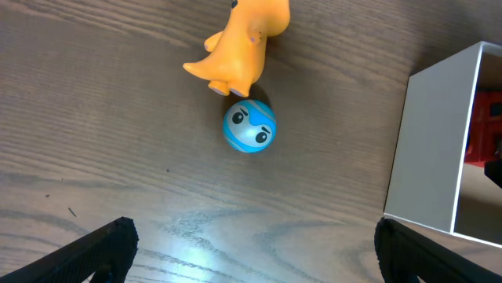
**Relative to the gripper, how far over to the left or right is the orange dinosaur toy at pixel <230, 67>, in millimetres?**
22 millimetres left.

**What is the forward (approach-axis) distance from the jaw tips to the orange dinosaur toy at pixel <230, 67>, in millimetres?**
199 millimetres.

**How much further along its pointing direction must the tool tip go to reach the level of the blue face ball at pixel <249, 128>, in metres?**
0.165 metres.

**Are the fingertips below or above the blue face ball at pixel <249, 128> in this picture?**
Below.

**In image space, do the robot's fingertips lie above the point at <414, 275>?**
Yes.

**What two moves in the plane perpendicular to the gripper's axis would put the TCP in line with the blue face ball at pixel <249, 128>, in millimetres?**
3 millimetres left, then 29 millimetres down.

